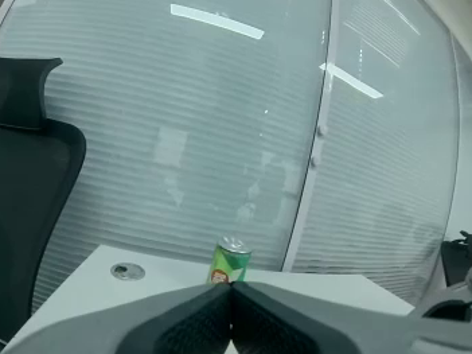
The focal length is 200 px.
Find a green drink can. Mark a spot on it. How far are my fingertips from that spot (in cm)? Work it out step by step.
Where the fingertips would meet: at (247, 279), depth ≈ 11.0 cm
Green drink can: at (230, 257), depth ≈ 32.3 cm
Ahead = object depth − fingertip depth = 32.3 − 11.0 = 21.3 cm
Right of the fingertips ≈ -1.3 cm
Down from the fingertips ≈ 6.5 cm
Straight-line distance = √(ahead² + right² + down²) = √(21.3² + (-1.3)² + 6.5²) = 22.3 cm
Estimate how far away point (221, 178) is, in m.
0.538
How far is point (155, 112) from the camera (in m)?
0.482
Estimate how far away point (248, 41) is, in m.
0.513
